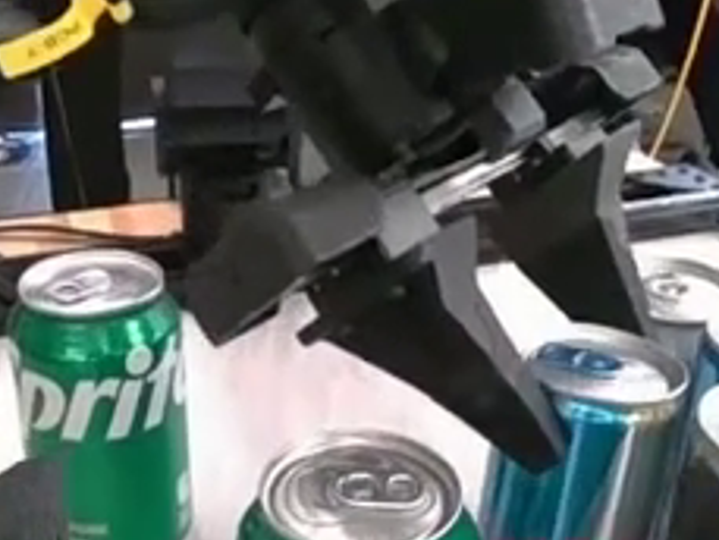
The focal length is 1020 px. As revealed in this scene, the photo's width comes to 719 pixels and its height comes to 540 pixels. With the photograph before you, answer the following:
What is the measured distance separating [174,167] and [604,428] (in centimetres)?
38.5

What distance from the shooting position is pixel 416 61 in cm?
28.3

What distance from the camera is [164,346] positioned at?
37.3 centimetres

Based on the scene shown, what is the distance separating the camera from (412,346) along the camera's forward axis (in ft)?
0.934

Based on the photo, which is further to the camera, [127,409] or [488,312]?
[127,409]

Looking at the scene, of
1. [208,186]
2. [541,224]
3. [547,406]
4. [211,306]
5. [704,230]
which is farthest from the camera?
[704,230]

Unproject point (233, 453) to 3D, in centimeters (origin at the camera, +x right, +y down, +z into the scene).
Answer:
(-6.2, 8.9, 48.8)

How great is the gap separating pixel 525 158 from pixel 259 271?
0.127m

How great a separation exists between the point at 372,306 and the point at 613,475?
0.083 m

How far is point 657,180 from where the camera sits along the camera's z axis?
2.631 feet

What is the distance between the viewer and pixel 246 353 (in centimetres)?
57.5

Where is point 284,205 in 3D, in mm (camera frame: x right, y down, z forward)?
(-18, -15, 244)

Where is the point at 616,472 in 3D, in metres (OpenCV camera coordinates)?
(0.071, 0.057, 0.288)

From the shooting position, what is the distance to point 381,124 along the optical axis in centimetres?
28.5

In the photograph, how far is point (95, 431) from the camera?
0.366m

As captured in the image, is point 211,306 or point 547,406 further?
point 547,406

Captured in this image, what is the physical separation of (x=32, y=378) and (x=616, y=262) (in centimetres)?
20.7

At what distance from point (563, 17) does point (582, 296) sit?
0.364ft

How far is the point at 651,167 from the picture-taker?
0.870 meters

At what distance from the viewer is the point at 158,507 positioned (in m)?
0.394

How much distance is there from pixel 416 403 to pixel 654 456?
0.828ft

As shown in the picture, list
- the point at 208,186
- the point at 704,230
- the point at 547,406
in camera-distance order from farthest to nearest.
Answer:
the point at 704,230, the point at 208,186, the point at 547,406

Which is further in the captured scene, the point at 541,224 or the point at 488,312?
the point at 541,224
